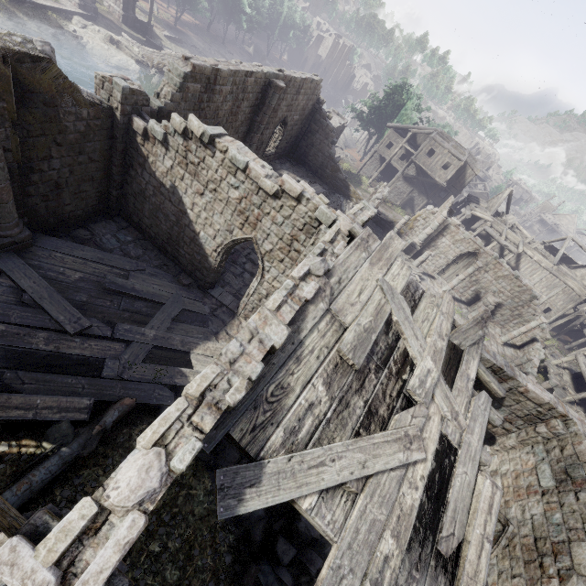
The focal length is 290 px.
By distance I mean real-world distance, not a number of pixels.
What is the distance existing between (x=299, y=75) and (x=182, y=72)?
11512 millimetres

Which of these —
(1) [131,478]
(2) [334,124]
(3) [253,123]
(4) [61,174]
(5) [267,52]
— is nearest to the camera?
(1) [131,478]

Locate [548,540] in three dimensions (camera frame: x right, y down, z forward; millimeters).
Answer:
(7003, 6802, 8047)

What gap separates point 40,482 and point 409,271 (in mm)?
11274

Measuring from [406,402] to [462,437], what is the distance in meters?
2.00

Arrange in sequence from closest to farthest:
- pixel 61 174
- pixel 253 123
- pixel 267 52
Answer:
pixel 61 174
pixel 253 123
pixel 267 52

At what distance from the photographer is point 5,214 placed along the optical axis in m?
9.26

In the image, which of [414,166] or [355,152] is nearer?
[414,166]

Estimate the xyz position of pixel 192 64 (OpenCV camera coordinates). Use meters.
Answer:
(-4.14, -9.43, 12.09)

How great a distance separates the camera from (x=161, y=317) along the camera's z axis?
11.6 meters

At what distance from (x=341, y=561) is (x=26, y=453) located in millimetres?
7996

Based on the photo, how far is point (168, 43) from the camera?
43219mm

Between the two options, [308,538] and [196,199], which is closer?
[308,538]

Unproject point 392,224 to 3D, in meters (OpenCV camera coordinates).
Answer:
(9.51, -6.53, 28.05)

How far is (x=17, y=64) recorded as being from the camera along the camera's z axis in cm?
760

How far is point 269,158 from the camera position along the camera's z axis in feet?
82.8

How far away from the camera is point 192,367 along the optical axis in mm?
11141

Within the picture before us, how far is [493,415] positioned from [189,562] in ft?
31.4

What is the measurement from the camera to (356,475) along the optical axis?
552 centimetres

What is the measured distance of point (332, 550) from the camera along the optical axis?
16.7ft

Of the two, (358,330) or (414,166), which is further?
(414,166)

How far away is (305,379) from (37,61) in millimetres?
10947

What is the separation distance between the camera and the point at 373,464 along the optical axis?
18.8 ft
